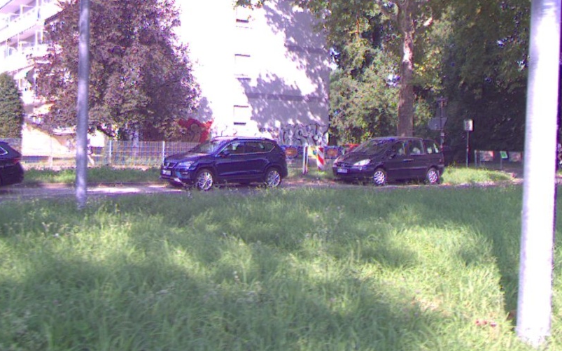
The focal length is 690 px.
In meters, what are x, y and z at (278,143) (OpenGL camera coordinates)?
(-0.19, 1.47, -33.36)

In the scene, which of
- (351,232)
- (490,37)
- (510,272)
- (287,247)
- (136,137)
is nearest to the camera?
(510,272)

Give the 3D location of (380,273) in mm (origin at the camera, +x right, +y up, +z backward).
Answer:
(848, -813, -6218)

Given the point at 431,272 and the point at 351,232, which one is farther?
the point at 351,232

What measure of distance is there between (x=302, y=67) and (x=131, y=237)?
3418 cm

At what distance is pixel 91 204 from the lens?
32.8 feet

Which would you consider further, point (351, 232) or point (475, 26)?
point (475, 26)

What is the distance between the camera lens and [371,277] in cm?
614

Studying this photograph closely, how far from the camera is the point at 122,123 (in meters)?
29.5

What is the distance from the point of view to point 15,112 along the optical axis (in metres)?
26.2

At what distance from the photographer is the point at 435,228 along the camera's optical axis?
27.5ft

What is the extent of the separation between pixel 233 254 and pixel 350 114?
54482 millimetres

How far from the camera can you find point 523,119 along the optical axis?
48.6 m

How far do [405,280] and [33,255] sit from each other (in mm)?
3145

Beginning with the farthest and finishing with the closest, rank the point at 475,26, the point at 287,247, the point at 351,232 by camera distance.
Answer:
the point at 475,26 → the point at 351,232 → the point at 287,247

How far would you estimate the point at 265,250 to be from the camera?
7102 millimetres

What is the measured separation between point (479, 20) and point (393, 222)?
3453cm

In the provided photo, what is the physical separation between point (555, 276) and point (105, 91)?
23.7m

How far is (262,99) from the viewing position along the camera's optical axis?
39285 mm

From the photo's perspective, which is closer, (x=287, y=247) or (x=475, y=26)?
(x=287, y=247)

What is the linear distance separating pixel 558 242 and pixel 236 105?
31864mm

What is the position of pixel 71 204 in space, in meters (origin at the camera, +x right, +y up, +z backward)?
(-2.94, -0.39, -9.43)

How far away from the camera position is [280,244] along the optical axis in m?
7.12
